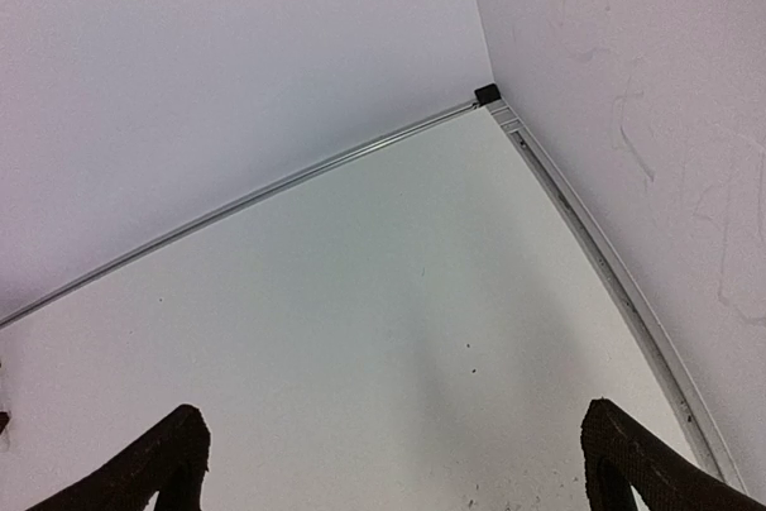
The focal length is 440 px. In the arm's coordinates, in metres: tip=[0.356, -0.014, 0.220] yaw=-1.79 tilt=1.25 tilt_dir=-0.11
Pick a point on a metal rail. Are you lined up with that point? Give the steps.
Metal rail: at (594, 248)
Going straight down, the gripper lands at: (501, 503)
Offset right in the picture ≈ 0.109 m
Offset up in the picture ≈ 0.190 m
Picture right, in the arm's axes = (cos(yaw), sin(yaw)) = (cos(-1.79), sin(-1.79)) = (-0.217, -0.976)
Picture up, in the arm's axes = (-sin(yaw), cos(yaw)) = (0.976, -0.217)
Move = offset right × picture right + offset up × picture up = 0.109 × (-0.217, -0.976) + 0.190 × (0.976, -0.217) = (0.162, -0.148) m
Target = tip + move = (0.356, -0.014) + (0.162, -0.148) = (0.518, -0.162) m
Length of the move = √(0.162² + (-0.148)²) = 0.219 m
Lined up (within 0.02 m)? 0.219 ≥ 0.02, so no
